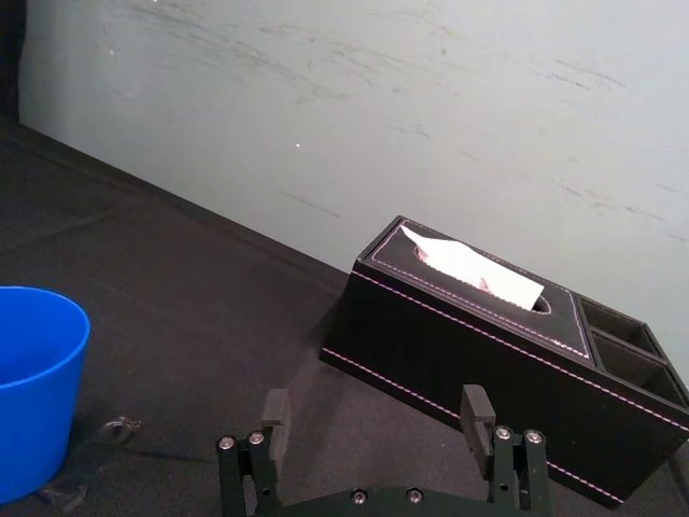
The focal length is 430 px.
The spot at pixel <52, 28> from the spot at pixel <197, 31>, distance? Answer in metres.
0.324 metres.
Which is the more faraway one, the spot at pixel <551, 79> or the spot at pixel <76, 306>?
The spot at pixel <551, 79>.
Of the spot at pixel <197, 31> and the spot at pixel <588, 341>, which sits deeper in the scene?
The spot at pixel <197, 31>.
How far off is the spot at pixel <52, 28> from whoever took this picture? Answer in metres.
0.796 metres.
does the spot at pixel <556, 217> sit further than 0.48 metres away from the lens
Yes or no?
Yes.
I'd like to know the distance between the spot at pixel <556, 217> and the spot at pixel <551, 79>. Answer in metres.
0.192 metres.
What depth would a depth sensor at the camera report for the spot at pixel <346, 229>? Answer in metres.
0.745 metres.
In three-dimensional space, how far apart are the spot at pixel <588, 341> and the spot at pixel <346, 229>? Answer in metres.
0.494 metres.
